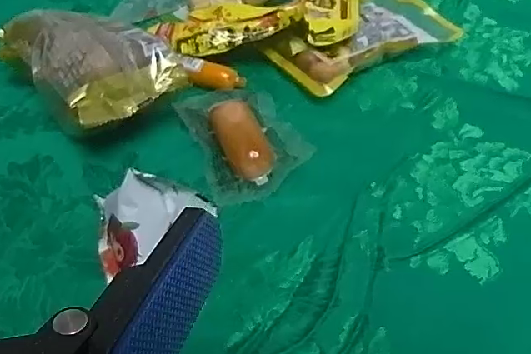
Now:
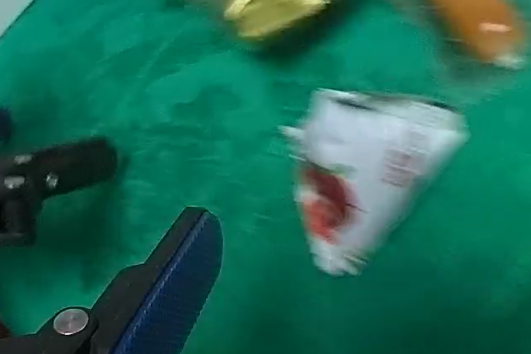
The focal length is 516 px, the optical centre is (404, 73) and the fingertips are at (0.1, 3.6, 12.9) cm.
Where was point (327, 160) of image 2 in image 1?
[125, 218]
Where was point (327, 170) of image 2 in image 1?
[124, 226]
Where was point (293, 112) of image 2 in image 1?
[99, 187]
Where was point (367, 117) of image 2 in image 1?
[157, 194]
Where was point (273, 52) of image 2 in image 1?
[90, 141]
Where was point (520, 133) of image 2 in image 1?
[259, 231]
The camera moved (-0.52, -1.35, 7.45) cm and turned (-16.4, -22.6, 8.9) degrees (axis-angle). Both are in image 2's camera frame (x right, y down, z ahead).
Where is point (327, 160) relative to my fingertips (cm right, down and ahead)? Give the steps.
Match in image 1: (125, 218)
Lens distortion: too large to triangulate
Depth by eye: about 14.2 cm
Right of the camera = (x - centre x) * depth / focal length = (327 - 404) * 14.2 / 516 = -2.1 cm
Down from the camera = (y - centre y) * depth / focal length = (160 - 73) * 14.2 / 516 = 2.4 cm
From the fingertips = (right, down, depth) - fingertips = (-2.1, 2.4, 14.2) - (0.1, 3.6, 12.9) = (-2.2, -1.2, 1.3) cm
Between the fingers? no
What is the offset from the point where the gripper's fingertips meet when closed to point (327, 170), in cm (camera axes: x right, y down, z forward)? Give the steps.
Match in image 1: (124, 226)
Lens distortion: too large to triangulate
Depth by eye: about 14.4 cm
Right of the camera = (x - centre x) * depth / focal length = (327 - 404) * 14.4 / 516 = -2.1 cm
Down from the camera = (y - centre y) * depth / focal length = (170 - 73) * 14.4 / 516 = 2.7 cm
From the fingertips = (right, down, depth) - fingertips = (-2.1, 2.7, 14.4) - (0.1, 3.6, 12.9) = (-2.2, -0.9, 1.5) cm
Between the fingers? no
